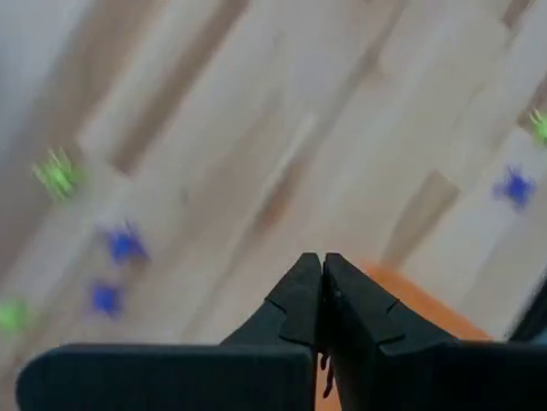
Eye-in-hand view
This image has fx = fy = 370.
Compute the depth of point (27, 263) in camera coordinates.
a: 0.160 m
b: 0.260 m
Answer: b
Is point (46, 168) less than 0.15 m away from where the picture was taken?
a: Yes
b: No
Answer: b
How far away from the viewer does point (450, 79) sit?
a: 0.555 m
b: 0.280 m
Answer: b
Has point (157, 176) got more than 0.19 m of space between it and the camera?
a: Yes
b: No
Answer: a
quick q: point (55, 27) under 0.1 m from the cam?
a: No
b: Yes
Answer: a
For this image, determine the depth of point (155, 352).
a: 0.036 m
b: 0.017 m
Answer: a
the depth at point (143, 129)?
a: 0.733 m
b: 0.263 m
c: 0.439 m
d: 1.225 m
Answer: b
